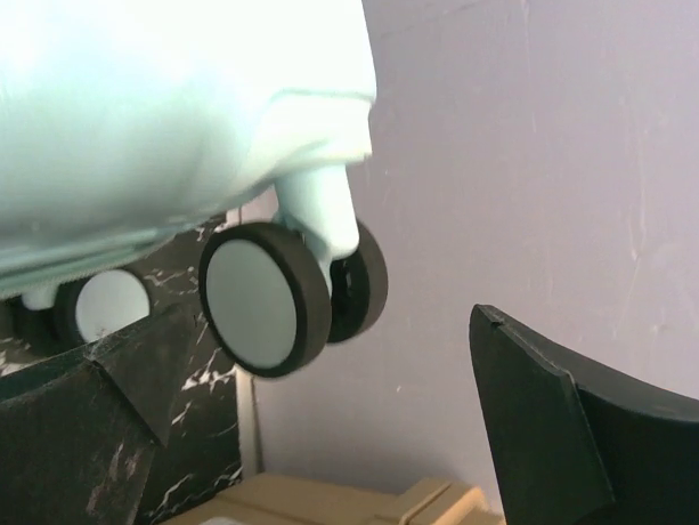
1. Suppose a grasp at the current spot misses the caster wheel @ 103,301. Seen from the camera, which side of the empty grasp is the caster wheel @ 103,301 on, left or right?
Left.
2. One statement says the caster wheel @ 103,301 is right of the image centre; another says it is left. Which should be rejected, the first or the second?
The first.
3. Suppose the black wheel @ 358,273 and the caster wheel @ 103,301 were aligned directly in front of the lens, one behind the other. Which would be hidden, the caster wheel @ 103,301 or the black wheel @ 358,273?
The caster wheel.
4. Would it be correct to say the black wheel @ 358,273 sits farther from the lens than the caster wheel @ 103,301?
No.
